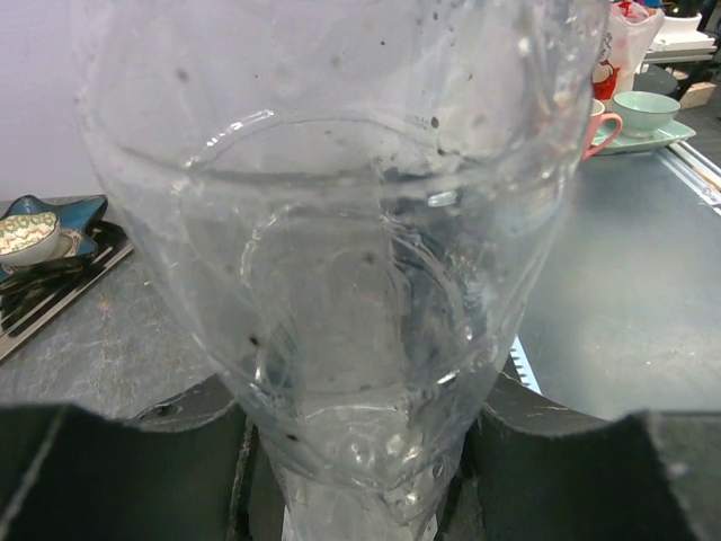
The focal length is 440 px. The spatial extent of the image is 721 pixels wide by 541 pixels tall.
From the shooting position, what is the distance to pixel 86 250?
1.936 feet

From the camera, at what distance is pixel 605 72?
855 millimetres

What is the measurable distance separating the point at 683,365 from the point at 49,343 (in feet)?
2.34

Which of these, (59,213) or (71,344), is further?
(59,213)

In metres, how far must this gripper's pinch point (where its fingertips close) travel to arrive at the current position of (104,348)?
0.47

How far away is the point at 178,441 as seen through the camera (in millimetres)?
54

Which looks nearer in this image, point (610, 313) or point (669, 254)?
point (610, 313)

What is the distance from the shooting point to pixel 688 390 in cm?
44.6

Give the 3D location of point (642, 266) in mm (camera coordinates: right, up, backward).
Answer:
(366, 8, -581)

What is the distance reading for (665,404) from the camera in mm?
436

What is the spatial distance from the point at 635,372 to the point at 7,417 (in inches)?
21.24

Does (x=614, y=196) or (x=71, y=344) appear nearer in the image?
(x=71, y=344)

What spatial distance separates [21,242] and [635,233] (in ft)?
2.78

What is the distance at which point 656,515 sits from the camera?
3.6 centimetres

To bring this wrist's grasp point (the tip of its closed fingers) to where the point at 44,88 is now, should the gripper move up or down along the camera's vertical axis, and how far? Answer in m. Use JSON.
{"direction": "up", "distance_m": 0.299}

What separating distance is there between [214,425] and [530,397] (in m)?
0.06

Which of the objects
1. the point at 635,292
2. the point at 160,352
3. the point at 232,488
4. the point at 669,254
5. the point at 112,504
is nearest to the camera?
the point at 112,504

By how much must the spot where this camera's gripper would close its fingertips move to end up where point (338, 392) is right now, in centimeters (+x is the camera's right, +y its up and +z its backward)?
(-0.2, 0.3, 9.4)

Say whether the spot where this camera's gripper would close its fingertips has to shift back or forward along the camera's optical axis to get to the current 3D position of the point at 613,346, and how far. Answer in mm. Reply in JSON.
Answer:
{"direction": "forward", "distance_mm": 339}

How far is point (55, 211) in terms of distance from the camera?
0.65 meters

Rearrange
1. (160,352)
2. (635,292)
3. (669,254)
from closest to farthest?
1. (160,352)
2. (635,292)
3. (669,254)

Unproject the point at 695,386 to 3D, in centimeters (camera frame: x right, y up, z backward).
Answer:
(33.9, -11.7, -45.0)

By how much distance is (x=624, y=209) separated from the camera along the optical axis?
2.216 feet

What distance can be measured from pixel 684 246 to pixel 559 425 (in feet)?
2.25

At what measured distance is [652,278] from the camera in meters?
0.56

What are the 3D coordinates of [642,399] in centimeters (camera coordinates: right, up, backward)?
(27.8, -12.8, -44.0)
